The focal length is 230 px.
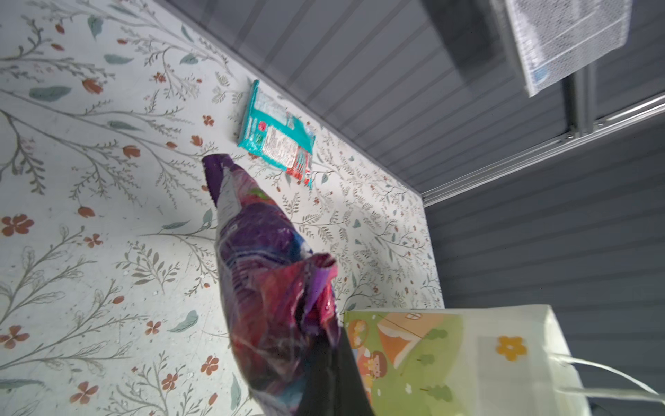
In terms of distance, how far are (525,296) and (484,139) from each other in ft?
1.368

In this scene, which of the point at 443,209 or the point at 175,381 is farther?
the point at 443,209

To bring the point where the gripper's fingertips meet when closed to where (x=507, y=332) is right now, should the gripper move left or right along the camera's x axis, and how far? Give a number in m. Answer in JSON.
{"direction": "right", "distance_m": 0.172}

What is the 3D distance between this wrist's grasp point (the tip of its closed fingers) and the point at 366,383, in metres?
0.272

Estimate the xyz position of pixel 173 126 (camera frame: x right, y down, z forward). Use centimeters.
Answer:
(-20.5, -9.9, 30.0)

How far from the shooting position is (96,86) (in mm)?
254

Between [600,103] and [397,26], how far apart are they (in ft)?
1.822

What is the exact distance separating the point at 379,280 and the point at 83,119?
0.504 meters

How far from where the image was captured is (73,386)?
0.593ft

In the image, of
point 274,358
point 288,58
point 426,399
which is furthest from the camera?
point 288,58

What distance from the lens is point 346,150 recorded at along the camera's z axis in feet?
1.916

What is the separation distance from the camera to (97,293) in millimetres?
206

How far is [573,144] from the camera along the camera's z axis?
0.641 metres

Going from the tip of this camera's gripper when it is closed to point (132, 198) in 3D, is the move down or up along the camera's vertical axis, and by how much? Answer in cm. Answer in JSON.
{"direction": "up", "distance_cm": 6.0}

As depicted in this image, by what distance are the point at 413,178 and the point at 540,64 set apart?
1.568ft

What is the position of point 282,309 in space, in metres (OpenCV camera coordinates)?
(-0.018, 0.033, 0.081)

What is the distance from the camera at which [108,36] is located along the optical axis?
279 millimetres

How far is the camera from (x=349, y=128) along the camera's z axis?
2.043ft

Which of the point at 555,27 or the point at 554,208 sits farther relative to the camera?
the point at 554,208

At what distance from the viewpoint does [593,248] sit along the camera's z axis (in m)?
0.566

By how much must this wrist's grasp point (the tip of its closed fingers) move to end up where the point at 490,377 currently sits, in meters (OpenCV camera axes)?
(0.142, 0.090, 0.114)

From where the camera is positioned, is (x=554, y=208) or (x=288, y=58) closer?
(x=288, y=58)

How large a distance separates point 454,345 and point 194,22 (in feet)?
1.897

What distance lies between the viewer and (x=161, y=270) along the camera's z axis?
24.3 centimetres

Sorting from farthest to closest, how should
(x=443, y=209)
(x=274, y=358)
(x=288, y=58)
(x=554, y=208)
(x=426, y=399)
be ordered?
(x=443, y=209)
(x=554, y=208)
(x=288, y=58)
(x=426, y=399)
(x=274, y=358)

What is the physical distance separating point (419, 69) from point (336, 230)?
14.06 inches

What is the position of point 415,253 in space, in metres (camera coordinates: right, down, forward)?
(0.236, 0.122, 0.669)
